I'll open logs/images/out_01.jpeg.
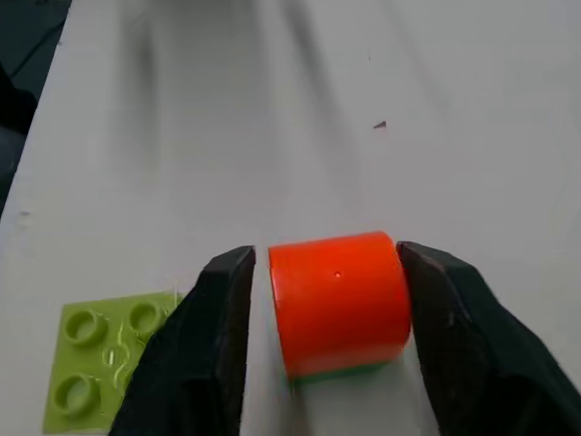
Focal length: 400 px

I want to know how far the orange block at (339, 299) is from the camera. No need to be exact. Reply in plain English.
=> 9 cm.
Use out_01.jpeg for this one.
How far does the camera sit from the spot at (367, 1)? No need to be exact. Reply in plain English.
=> Roughly 23 cm from the viewpoint.
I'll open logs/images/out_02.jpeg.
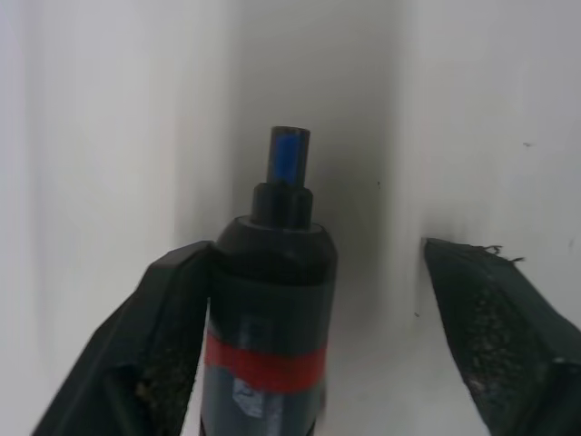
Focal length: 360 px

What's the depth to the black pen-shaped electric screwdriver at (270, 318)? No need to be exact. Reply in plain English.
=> About 8 cm.
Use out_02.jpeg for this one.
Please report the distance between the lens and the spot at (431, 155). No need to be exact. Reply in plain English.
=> 10 cm, roughly.
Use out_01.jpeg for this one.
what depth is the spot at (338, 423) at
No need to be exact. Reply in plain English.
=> The spot at (338, 423) sits about 12 cm away.
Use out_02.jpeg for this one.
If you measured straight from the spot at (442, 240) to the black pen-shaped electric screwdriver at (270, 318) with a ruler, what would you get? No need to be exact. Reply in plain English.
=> approx 5 cm
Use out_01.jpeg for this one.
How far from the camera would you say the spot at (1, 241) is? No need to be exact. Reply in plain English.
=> Maybe 16 cm.
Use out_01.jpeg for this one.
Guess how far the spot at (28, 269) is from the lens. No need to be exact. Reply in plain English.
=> Roughly 15 cm.
